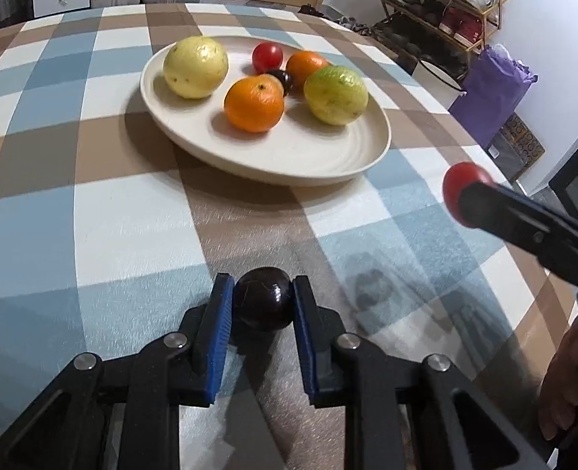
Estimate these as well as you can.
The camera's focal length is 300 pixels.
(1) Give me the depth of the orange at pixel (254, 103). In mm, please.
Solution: 166
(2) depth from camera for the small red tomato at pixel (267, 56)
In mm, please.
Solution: 222
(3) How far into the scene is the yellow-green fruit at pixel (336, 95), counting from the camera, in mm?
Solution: 190
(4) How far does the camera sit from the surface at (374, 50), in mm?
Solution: 407
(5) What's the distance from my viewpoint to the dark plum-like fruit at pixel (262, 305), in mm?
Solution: 112
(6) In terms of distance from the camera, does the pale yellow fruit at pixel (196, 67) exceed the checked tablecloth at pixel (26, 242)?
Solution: Yep.
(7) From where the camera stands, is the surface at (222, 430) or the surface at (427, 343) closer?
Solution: surface at (222, 430)
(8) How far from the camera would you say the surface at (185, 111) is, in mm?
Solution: 179
